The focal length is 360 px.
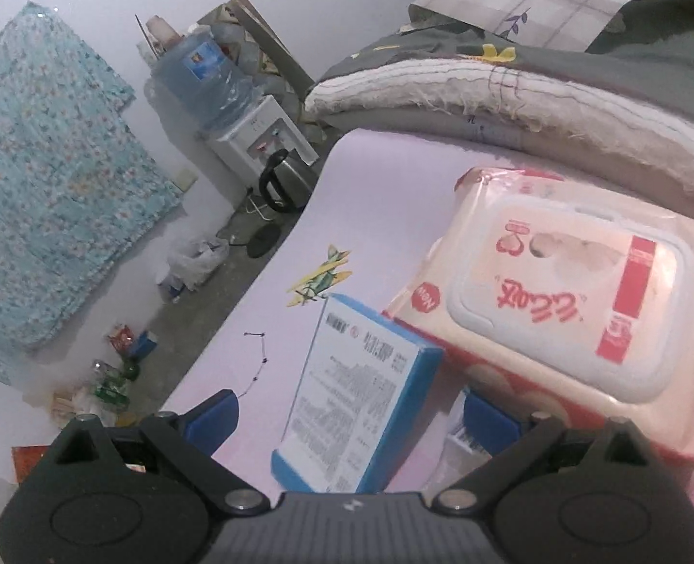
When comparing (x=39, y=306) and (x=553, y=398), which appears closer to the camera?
(x=553, y=398)

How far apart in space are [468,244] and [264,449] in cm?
20.1

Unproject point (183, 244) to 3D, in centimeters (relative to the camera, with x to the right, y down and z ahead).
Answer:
(-71.7, -17.3, 148.5)

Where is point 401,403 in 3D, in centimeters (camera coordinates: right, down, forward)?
(2.5, 5.4, 15.5)

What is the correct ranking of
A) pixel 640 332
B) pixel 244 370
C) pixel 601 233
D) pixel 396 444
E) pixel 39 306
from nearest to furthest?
1. pixel 640 332
2. pixel 601 233
3. pixel 396 444
4. pixel 244 370
5. pixel 39 306

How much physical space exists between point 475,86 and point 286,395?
0.279 meters

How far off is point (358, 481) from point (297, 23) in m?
1.785

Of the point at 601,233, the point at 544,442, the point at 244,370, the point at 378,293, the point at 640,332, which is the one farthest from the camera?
the point at 244,370

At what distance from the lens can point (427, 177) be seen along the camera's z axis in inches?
10.86

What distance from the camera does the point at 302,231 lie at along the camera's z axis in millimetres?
364

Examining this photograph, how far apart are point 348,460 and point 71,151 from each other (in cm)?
153.9

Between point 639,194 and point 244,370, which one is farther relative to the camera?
point 244,370

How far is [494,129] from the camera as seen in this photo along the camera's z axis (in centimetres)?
24.1

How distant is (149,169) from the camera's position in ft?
4.277

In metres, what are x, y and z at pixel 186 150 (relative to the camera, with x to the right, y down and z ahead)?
(-0.683, -0.576, 1.379)

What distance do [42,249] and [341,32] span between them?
167.8 cm

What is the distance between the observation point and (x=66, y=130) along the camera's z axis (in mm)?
1015

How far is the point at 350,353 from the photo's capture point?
181mm

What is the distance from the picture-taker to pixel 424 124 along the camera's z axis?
296 millimetres

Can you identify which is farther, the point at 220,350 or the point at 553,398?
the point at 220,350

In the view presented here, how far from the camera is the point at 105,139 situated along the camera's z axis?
1.140 metres

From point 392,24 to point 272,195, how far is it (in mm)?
1283

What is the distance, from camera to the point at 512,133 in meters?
0.230
